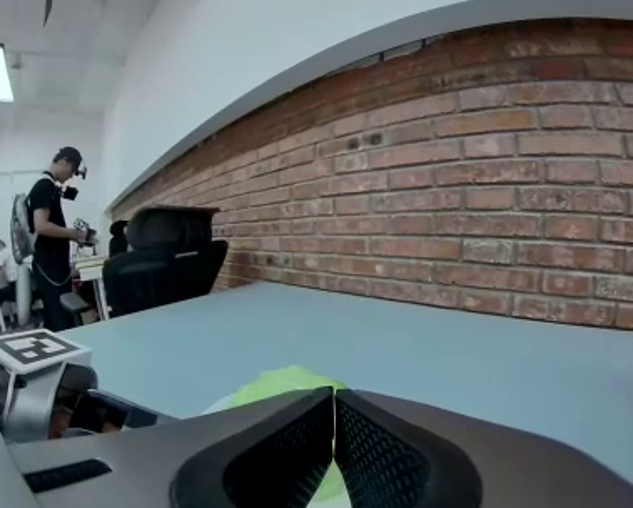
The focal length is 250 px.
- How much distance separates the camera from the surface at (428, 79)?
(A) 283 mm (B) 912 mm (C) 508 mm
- (C)
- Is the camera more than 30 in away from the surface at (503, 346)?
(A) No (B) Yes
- (A)
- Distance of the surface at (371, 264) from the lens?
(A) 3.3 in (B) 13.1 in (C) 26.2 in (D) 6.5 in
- (C)
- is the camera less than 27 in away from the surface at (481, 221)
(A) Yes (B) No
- (A)
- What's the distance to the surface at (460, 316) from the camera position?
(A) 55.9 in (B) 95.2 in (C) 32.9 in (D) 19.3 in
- (D)
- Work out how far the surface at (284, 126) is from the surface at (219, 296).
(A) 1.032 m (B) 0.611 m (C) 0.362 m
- (B)
